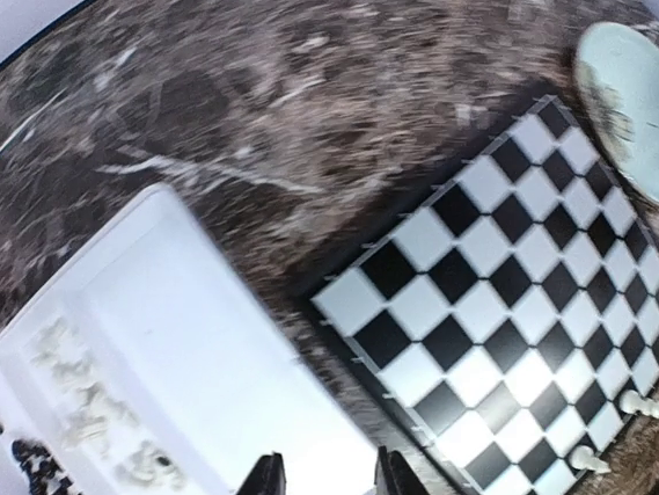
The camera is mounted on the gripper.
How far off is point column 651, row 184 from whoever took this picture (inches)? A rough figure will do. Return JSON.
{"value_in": 11}

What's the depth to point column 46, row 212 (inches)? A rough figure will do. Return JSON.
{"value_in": 10}

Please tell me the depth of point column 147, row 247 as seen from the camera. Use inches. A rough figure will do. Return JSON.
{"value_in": 10}

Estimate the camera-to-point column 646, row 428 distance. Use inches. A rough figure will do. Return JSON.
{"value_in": 11}

